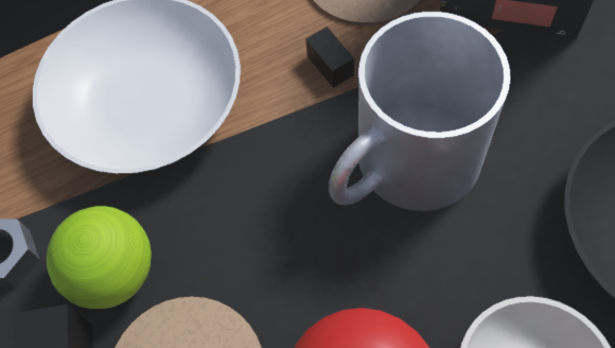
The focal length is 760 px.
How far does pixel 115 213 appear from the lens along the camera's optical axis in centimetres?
44.4

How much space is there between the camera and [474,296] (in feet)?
1.519

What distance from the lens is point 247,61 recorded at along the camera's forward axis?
0.548 metres

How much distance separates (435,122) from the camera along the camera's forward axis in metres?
0.510

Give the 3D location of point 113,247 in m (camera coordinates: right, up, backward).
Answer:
(-0.109, -0.042, -0.429)

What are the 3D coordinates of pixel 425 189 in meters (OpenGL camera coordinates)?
(0.071, -0.009, -0.458)

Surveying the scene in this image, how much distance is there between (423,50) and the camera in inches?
18.20

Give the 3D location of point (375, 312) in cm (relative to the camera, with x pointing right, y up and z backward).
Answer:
(3.6, -7.3, -40.3)

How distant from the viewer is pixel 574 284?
1.519 feet

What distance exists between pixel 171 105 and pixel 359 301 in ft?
0.619

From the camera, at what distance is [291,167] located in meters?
0.507

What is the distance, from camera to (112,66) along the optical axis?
21.40 inches

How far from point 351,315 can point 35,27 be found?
27.67 inches

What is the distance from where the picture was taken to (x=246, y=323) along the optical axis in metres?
0.459
